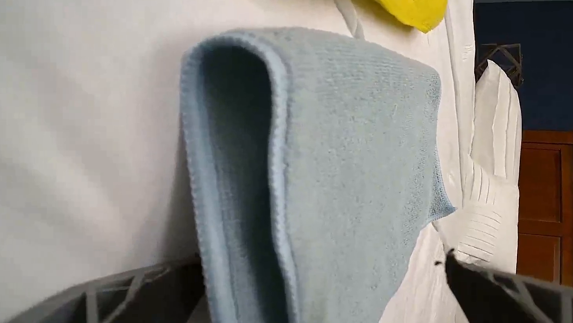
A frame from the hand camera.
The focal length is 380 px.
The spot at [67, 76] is zero centimetres above the bed.
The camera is seven centimetres above the bed.
